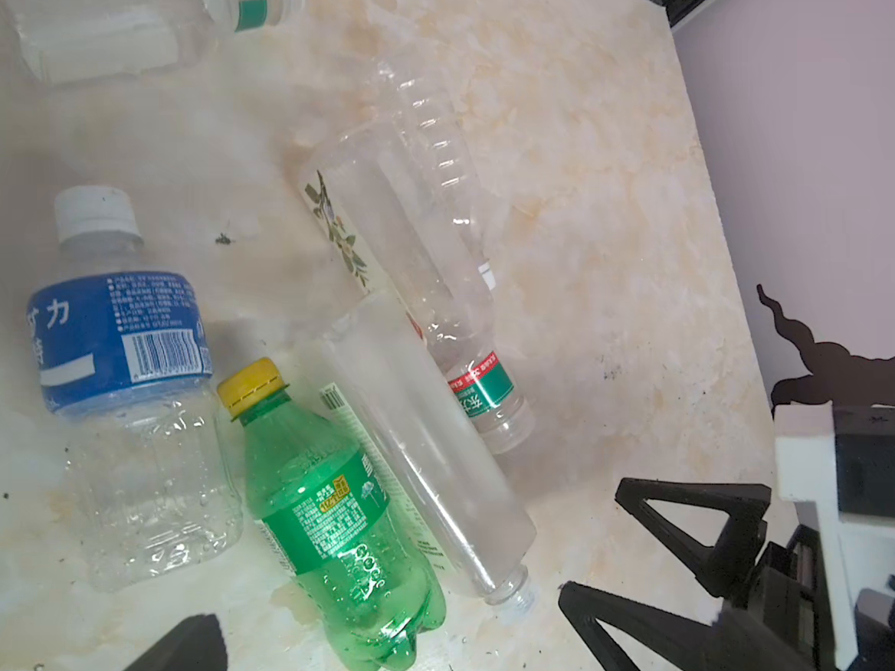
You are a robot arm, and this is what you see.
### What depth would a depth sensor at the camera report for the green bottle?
242 millimeters

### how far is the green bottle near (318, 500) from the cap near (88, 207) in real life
158 millimeters

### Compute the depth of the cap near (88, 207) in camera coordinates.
224 millimeters

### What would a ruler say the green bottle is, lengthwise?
160 millimeters

